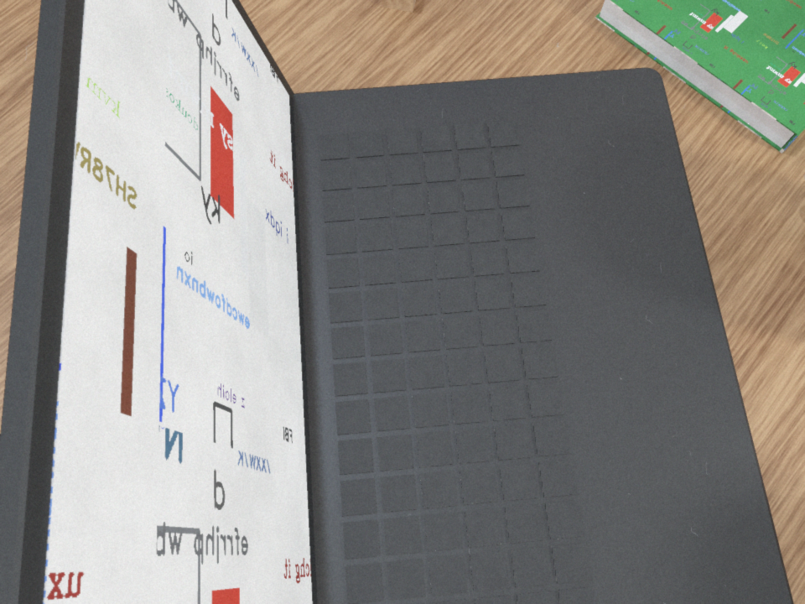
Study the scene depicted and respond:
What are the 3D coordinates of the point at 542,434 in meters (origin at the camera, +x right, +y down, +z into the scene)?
(0.067, 0.064, 0.358)

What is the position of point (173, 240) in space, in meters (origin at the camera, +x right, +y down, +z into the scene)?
(-0.076, -0.021, 0.247)

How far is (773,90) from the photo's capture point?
41.8 centimetres

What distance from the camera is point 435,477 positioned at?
350 mm

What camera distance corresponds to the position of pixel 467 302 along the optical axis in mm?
380

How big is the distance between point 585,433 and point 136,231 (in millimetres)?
233

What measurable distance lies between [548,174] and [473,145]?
0.045 m

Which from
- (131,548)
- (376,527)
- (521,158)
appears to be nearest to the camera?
(131,548)

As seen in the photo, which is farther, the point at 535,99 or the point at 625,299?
the point at 535,99

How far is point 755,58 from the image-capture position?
1.396 ft

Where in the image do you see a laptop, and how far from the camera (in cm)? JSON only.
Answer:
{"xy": [361, 337], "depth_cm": 37.4}

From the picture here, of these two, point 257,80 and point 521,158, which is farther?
point 521,158

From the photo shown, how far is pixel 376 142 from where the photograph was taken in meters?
0.412

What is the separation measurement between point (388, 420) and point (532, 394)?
72 millimetres

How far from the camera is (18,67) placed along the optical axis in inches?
17.48

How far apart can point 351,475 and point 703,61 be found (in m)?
0.304

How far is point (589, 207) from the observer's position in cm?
40.0

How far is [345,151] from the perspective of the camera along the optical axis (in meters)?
0.410
